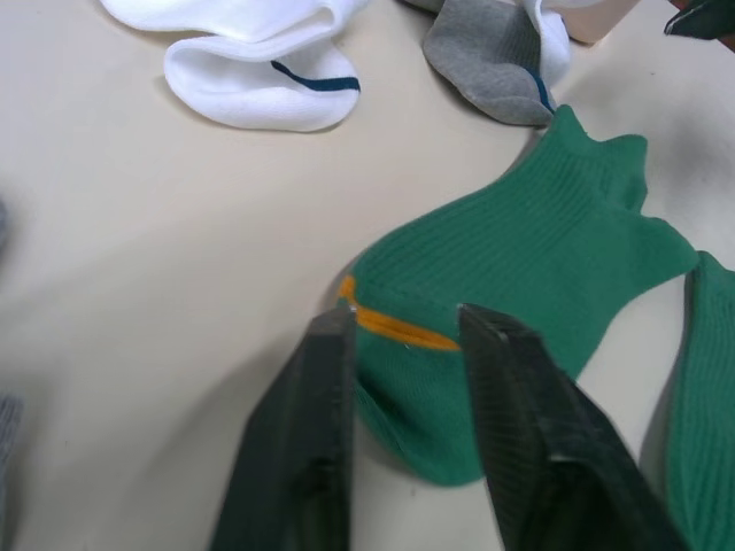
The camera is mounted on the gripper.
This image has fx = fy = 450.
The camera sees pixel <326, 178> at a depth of 17.1 cm.
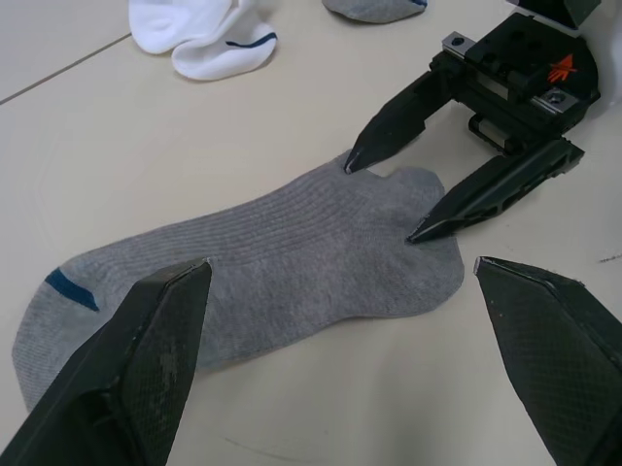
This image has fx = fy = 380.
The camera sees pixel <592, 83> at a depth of 15.1 cm.
